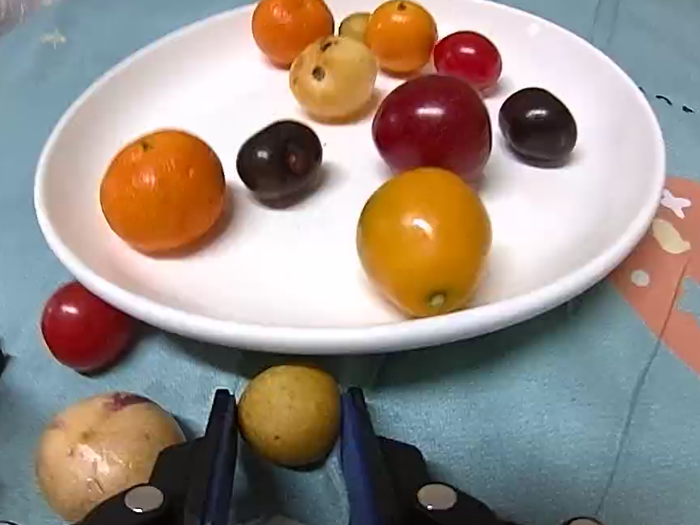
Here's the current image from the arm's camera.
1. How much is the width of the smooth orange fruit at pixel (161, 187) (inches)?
roughly 1.7in
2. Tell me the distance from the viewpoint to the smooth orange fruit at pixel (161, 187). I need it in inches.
The camera is 6.0in from the smooth orange fruit at pixel (161, 187).
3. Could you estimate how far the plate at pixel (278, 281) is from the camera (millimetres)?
Looks like 159mm.
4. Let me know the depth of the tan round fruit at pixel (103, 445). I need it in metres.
Estimated at 0.104m.
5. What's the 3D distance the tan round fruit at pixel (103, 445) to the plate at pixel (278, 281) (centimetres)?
Looks like 7.7cm.
